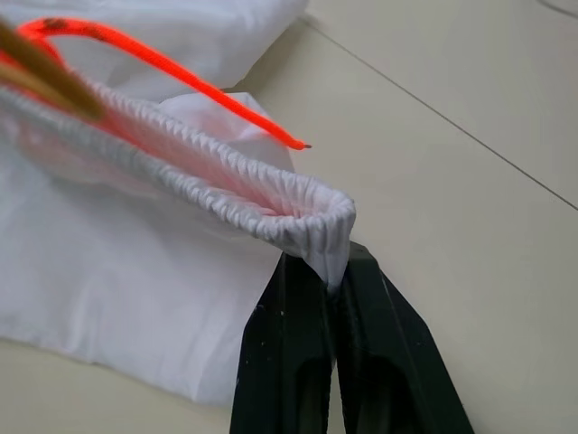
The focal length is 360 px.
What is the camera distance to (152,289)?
176mm

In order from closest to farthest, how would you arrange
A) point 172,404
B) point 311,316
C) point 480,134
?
point 311,316
point 172,404
point 480,134

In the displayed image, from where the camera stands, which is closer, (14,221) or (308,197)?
(308,197)

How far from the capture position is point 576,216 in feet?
0.700

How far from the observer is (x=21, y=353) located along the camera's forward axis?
0.180 metres

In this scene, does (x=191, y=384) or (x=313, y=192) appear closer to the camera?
(x=313, y=192)

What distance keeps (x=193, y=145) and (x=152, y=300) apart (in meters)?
0.125

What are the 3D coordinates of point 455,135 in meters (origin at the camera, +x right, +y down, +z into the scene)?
(0.116, -0.056, 0.240)

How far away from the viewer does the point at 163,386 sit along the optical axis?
171 mm

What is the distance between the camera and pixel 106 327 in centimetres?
17.1

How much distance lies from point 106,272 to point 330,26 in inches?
9.92

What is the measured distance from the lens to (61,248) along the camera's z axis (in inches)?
7.46

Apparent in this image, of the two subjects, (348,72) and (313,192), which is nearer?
(313,192)

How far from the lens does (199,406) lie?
16.6cm

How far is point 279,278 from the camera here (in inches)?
2.65

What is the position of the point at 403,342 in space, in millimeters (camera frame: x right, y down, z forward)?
(20, 21, 61)

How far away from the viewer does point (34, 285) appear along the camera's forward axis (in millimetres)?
180

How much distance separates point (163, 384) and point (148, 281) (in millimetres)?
50

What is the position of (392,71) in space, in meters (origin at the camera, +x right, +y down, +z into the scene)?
(0.081, -0.109, 0.264)

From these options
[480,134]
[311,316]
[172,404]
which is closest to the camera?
[311,316]

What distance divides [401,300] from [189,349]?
0.414ft

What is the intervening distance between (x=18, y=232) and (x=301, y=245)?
7.73 inches
